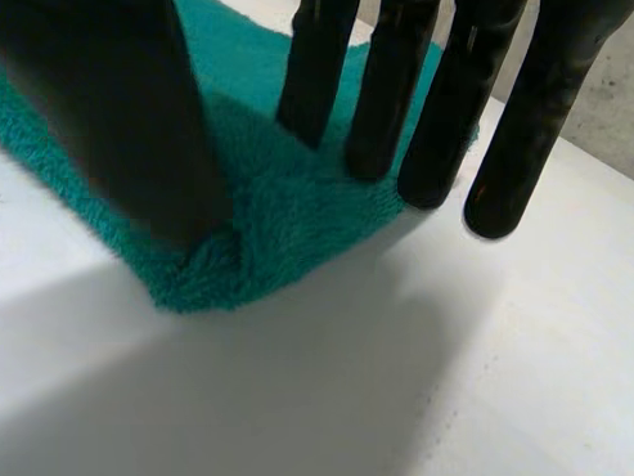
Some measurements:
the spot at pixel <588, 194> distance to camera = 0.406 meters
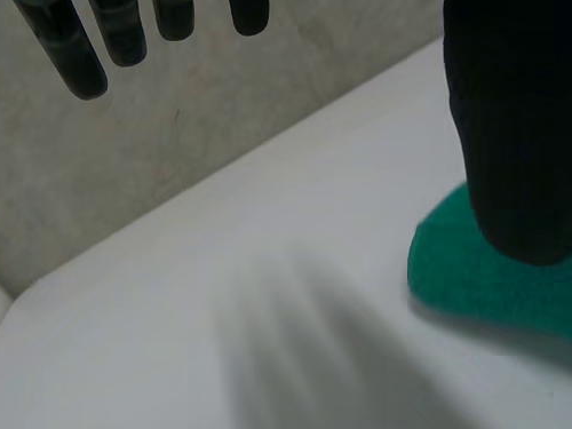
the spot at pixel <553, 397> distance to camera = 0.185 meters
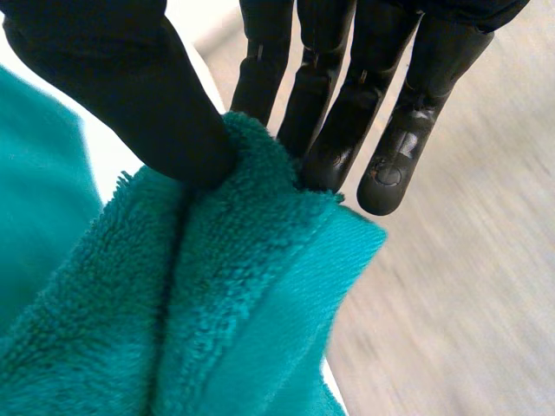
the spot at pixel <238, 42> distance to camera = 0.799 meters
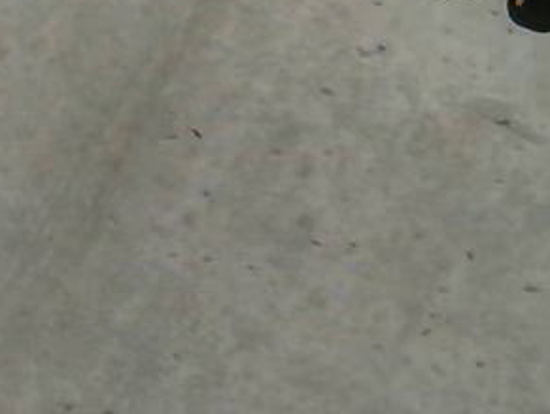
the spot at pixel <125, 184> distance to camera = 0.681 meters
